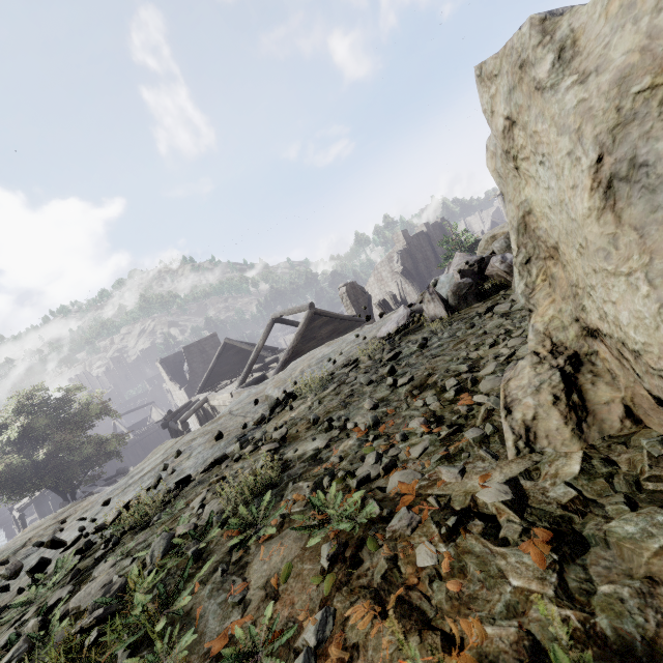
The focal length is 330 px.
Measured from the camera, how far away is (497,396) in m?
1.72

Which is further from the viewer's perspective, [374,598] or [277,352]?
[277,352]

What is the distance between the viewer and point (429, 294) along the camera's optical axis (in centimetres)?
417

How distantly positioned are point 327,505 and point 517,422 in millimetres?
890

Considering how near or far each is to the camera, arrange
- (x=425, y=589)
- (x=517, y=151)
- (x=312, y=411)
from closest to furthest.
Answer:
1. (x=425, y=589)
2. (x=517, y=151)
3. (x=312, y=411)

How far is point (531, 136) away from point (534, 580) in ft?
4.47

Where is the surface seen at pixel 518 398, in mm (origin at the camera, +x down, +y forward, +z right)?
(268, 1330, 750)

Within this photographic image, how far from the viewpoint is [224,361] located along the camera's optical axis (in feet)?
96.6

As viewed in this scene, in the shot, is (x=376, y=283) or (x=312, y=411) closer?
(x=312, y=411)

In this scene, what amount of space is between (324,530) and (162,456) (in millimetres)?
3875

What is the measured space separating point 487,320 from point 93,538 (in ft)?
13.3

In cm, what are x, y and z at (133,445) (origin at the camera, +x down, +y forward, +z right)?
(1376, 3984, -2384)

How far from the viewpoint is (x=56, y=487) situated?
74.6 ft

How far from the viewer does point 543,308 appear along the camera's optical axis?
146 centimetres

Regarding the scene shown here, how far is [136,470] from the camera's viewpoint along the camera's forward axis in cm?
440

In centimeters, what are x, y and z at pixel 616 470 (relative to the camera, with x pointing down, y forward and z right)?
(42, 101, 87)

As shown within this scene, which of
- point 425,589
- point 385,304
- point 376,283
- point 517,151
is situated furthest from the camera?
point 376,283

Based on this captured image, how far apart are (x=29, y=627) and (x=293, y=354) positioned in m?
16.0

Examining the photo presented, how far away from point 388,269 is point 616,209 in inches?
1525

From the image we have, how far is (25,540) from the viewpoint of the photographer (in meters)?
3.70

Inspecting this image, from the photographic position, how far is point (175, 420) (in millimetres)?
23969

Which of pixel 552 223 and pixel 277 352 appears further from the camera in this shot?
pixel 277 352

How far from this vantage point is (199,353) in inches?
1453
